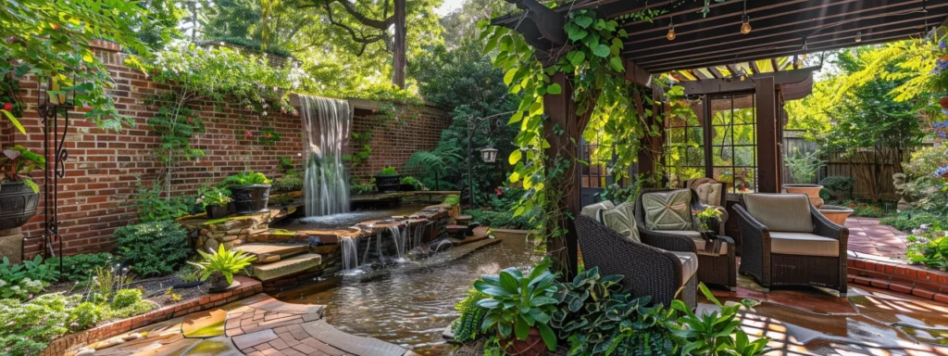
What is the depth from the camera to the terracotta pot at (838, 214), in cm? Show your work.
Opposite edges: (817, 208), (849, 216)
Physical size parallel to the image plane ≈ 35.8 cm
Size in pixels = sqrt((849 - 817)^2 + (216 - 208)^2) = 33 px
Focal length ≈ 440 px
Depth = focal length * physical size / size in pixels = 440 * 35.8 / 33 = 477.3 cm
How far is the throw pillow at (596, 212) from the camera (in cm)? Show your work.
Opposite edges: (582, 207), (614, 207)
Physical size parallel to the image plane ≈ 22.5 cm
Size in pixels = 614 - 582 = 32 px
Depth = focal length * physical size / size in pixels = 440 * 22.5 / 32 = 309.4 cm
